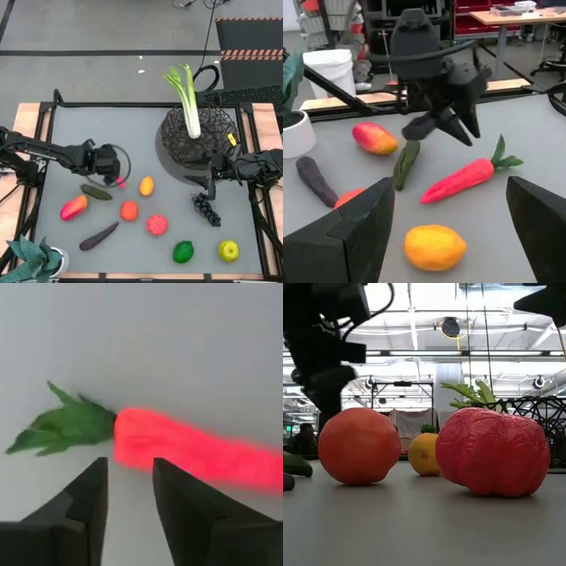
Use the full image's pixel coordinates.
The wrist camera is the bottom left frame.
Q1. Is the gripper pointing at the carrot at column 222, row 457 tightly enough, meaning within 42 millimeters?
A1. nope

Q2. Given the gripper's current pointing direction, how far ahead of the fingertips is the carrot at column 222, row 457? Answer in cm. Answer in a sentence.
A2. Along the gripper's pointing direction, the carrot at column 222, row 457 lies ahead of the fingertips by 5.3 centimeters.

